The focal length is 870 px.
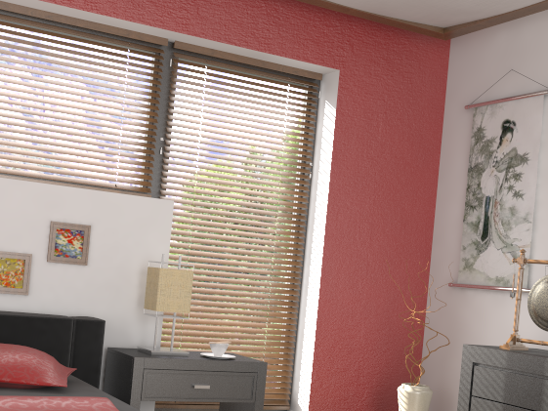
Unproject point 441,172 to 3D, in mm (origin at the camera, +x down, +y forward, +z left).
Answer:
(-206, 5487, -1048)

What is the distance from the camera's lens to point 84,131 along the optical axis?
184 inches

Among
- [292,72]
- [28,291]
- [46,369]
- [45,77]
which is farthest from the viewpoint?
[292,72]

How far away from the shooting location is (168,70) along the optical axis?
4874 millimetres

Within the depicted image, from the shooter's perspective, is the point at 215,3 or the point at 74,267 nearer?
the point at 74,267

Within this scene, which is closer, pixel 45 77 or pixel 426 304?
pixel 45 77

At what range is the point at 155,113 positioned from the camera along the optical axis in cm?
481

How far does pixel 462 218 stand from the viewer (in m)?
5.25

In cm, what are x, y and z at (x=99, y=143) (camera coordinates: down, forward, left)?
(-33, 464, 93)

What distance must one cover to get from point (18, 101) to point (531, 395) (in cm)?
291

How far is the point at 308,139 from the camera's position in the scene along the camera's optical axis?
5297 mm

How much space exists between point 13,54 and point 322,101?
1836mm

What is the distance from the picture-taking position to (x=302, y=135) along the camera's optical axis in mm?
5247

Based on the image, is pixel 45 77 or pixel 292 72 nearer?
pixel 45 77

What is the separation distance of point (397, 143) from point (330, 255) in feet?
2.73

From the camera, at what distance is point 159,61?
485 centimetres

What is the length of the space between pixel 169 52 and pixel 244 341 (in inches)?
66.9

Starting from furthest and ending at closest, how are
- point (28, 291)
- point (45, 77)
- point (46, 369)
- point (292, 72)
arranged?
point (292, 72)
point (45, 77)
point (28, 291)
point (46, 369)

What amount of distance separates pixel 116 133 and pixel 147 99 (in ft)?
0.86

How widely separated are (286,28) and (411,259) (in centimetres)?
160

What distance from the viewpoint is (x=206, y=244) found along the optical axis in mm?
4984

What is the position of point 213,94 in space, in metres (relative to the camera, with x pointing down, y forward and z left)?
(-0.63, 4.97, 0.34)

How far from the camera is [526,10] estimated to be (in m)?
4.63
